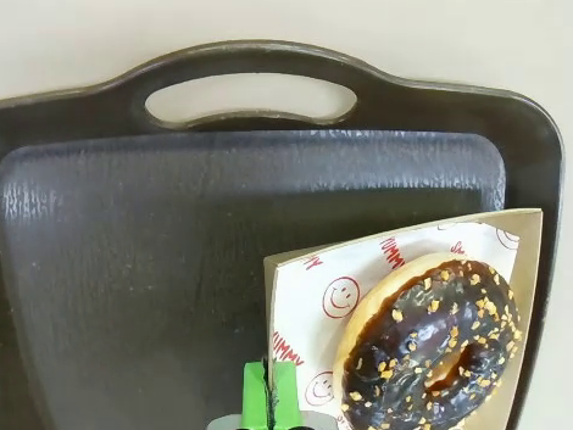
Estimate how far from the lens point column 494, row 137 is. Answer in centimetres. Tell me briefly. Roughly 19.4 centimeters from the viewpoint.
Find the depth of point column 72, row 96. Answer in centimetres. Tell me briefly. 15.5 centimeters, roughly.
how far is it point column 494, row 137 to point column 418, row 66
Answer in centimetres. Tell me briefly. Roughly 5.0 centimeters in a straight line.
